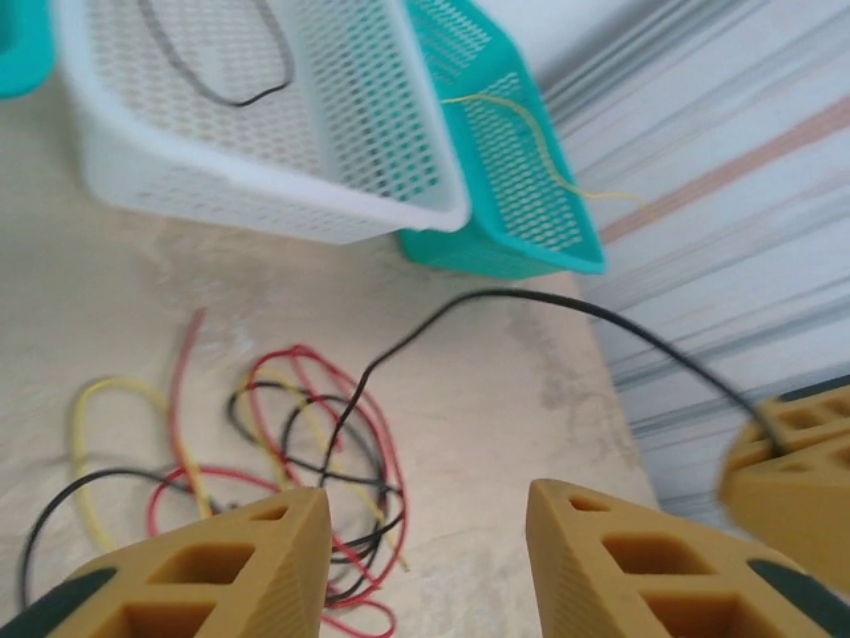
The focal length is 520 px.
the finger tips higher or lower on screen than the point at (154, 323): Lower
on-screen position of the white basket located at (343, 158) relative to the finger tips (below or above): Above
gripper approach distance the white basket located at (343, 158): 387 mm
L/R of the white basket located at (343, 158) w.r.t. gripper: Left
